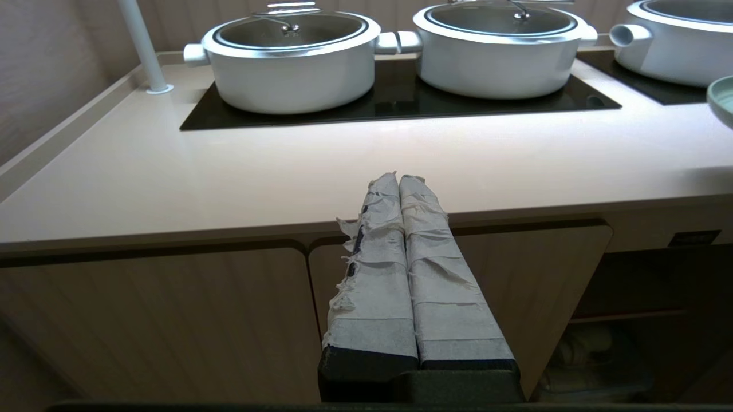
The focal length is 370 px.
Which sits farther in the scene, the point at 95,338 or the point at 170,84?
the point at 170,84

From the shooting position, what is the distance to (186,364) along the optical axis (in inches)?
22.22

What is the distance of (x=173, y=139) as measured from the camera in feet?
1.942

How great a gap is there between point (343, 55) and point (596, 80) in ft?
1.805

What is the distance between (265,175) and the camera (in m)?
0.500

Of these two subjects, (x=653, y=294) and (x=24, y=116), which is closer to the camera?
(x=24, y=116)

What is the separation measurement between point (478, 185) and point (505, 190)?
0.112 feet

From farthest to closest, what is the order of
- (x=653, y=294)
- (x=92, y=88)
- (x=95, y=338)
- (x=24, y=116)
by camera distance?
(x=653, y=294) > (x=92, y=88) > (x=24, y=116) > (x=95, y=338)

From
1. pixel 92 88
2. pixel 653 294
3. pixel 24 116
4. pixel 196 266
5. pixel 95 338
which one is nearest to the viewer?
pixel 196 266

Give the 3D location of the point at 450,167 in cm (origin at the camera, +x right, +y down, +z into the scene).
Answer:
(11.4, -5.9, 51.1)

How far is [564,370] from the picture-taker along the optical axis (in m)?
0.934

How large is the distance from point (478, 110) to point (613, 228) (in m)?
0.291

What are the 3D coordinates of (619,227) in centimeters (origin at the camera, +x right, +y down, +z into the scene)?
(33.8, 2.3, 49.3)

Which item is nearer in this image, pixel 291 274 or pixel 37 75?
pixel 291 274

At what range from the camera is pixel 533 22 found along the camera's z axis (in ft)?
2.594

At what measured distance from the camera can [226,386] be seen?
61.1cm

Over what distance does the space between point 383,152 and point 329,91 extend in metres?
0.167

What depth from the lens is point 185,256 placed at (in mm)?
429

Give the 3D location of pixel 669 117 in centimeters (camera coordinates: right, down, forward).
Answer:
(52.1, -16.2, 63.3)

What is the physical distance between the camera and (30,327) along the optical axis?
0.489 m

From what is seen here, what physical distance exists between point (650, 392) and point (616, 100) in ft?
2.521

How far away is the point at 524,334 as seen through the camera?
23.75 inches

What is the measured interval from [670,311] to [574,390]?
11.16 inches
